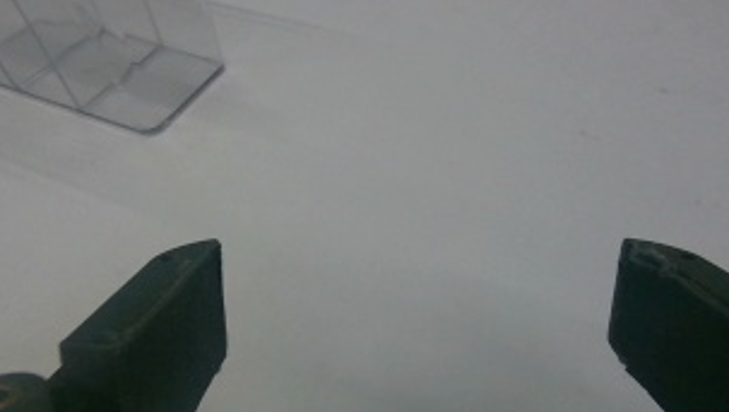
distance from camera to the box at (66, 34)? Use a full sentence.

The box at (66, 34) has a depth from the camera of 0.207 m.

For pixel (451, 30) and pixel (143, 365), how much farther from the camera is the first? Use a full sentence.

The range offset of pixel (451, 30) beyond pixel (143, 365) is 0.214 m.

Please report the distance between the lens and pixel (621, 230). Use a full sentence.

The distance between the lens and pixel (621, 230) is 0.192 m.

Given pixel (87, 379) and pixel (552, 95), return the one closer to the camera. Use a full sentence.

Comparing how far pixel (87, 379) and pixel (552, 95) are from the camera, the nearer is pixel (87, 379).

Does pixel (169, 297) or pixel (374, 20) sit farther from the camera? Use a full sentence.

Of the pair pixel (169, 297) and pixel (374, 20), the one farther out is pixel (374, 20).

